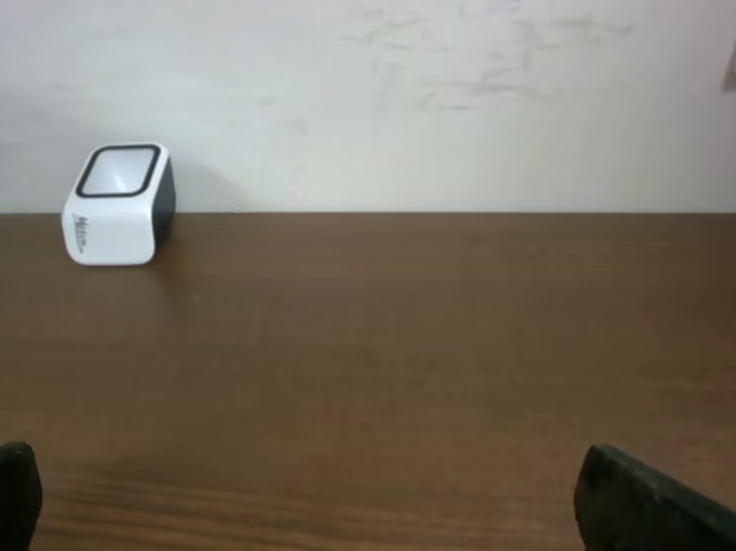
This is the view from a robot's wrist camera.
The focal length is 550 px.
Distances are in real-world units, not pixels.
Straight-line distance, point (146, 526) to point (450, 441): 17.6 cm.
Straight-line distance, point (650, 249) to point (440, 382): 29.8 cm.
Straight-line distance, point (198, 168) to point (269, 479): 41.8 cm.
